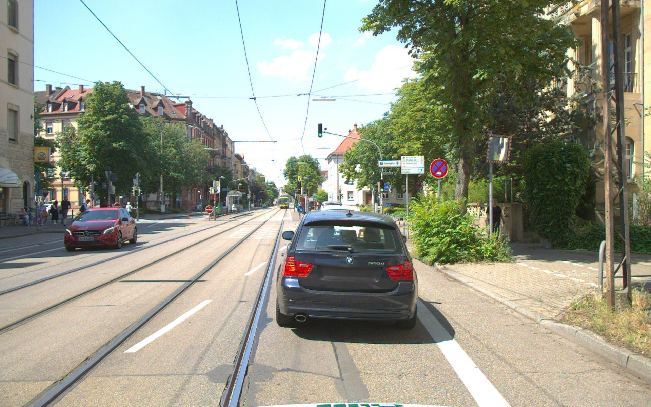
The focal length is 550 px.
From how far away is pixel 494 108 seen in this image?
20.2 metres

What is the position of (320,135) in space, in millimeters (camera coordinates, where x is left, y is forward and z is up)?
(648, 35800, 4022)

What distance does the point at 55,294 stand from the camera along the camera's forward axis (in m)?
9.20

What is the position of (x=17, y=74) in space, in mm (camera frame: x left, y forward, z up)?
(20525, 35898, 7833)

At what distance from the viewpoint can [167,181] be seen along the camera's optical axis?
77808mm

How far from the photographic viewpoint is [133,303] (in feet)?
27.9

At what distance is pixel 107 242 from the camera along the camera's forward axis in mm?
19207

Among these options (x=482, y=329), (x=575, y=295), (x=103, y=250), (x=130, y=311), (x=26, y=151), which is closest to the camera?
(x=482, y=329)

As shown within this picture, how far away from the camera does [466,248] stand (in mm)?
14927

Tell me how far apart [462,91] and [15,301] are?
12.0 meters

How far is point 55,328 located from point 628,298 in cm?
727

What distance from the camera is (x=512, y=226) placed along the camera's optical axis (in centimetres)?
2061

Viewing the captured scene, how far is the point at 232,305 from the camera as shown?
27.2ft

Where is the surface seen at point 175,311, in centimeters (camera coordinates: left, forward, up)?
(220, 777, -151)

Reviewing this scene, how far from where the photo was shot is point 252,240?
22902 millimetres

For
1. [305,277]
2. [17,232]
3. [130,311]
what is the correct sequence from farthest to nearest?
[17,232] → [130,311] → [305,277]

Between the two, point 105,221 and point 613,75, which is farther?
point 105,221

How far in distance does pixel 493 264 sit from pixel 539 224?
4.51 meters

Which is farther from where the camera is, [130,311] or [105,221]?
[105,221]

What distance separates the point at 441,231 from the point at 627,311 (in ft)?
30.0

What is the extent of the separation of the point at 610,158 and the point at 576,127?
18142mm

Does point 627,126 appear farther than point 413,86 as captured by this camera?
No

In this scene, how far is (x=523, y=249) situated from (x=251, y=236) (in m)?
12.7
